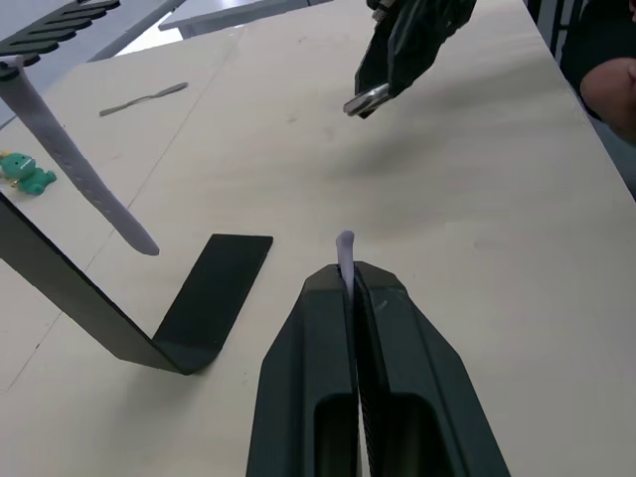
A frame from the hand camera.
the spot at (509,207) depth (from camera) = 25.5 centimeters
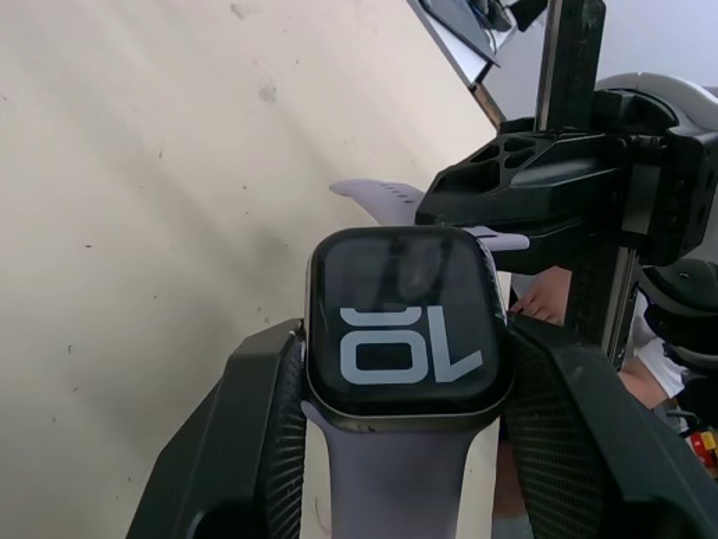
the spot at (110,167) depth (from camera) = 17.2 centimeters
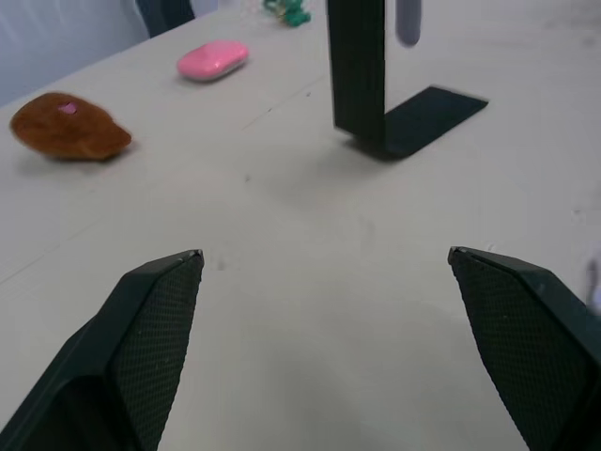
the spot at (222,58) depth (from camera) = 42.8 centimeters
